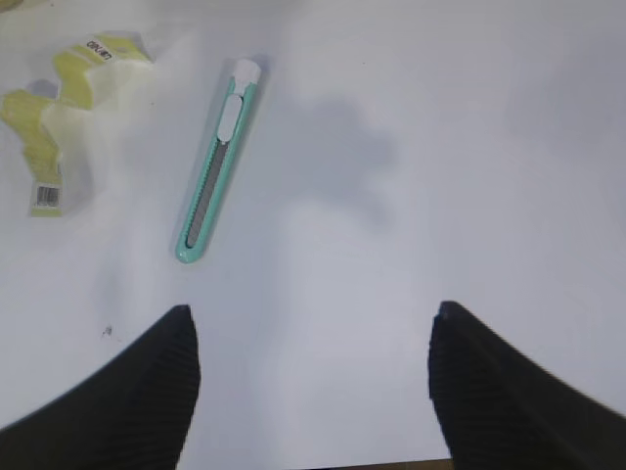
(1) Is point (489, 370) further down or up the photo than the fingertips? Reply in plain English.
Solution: Point (489, 370) is further down in the photo.
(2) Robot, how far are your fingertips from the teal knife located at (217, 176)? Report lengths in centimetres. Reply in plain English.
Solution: 18.4 centimetres in a straight line.
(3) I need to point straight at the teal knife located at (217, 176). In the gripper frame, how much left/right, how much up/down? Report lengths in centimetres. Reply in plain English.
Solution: It's 5.3 centimetres left and 2.4 centimetres down.
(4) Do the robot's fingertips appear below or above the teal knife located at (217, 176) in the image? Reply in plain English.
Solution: The robot's fingertips appear below the teal knife located at (217, 176) in the image.
